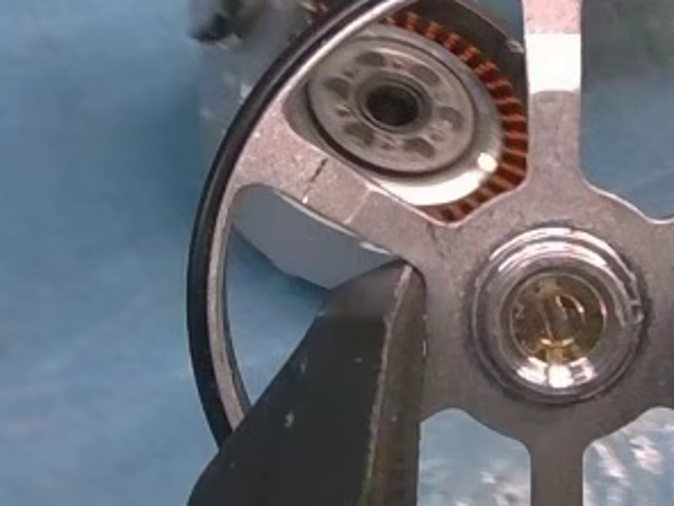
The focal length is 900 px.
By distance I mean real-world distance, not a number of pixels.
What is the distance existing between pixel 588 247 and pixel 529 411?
19 mm

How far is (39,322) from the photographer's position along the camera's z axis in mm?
207

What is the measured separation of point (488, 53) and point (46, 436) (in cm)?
13.6

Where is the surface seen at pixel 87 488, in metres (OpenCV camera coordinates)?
(-0.050, 0.048, 0.192)

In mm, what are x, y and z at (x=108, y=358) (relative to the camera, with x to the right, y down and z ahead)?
(-49, 23, 206)

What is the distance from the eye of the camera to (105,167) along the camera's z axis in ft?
0.759

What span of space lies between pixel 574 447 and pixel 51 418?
133 mm

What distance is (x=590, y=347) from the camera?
0.305ft

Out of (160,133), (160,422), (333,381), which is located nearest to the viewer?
(333,381)

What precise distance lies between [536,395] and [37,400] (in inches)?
5.27

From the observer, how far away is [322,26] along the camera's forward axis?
97 millimetres

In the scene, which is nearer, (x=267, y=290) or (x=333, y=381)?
(x=333, y=381)

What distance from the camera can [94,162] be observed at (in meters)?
0.231

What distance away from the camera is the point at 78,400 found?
20.0 cm

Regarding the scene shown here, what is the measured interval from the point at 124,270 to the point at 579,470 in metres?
0.146

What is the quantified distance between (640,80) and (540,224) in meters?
0.235

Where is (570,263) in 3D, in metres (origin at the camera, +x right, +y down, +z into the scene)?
(0.025, 0.001, 0.093)

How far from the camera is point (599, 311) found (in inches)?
3.65

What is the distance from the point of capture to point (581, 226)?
93 millimetres

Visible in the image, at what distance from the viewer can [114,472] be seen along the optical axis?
0.638 ft

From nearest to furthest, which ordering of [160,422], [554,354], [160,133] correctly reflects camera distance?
[554,354] < [160,422] < [160,133]

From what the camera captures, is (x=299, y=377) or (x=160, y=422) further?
(x=160, y=422)

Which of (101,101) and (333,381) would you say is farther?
(101,101)
